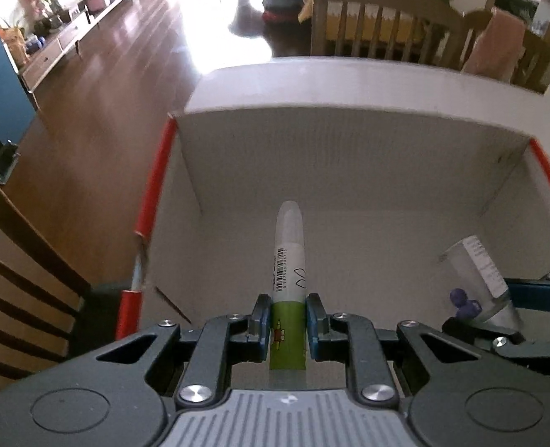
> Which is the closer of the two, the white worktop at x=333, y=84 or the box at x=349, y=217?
the box
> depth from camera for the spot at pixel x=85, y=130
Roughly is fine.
approx. 151 centimeters
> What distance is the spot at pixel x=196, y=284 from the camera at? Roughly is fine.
approx. 23 centimeters
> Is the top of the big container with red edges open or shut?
The top of the container is open.
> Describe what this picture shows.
A black gripper holds a slim white and green object over a white box with red edges, with a clear container on the right and wooden chairs around a white table.
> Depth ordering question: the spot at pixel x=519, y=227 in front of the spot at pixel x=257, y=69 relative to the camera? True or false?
true
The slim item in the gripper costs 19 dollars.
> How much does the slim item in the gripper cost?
19 dollars
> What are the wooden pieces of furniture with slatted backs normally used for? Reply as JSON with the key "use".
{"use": "sitting on"}
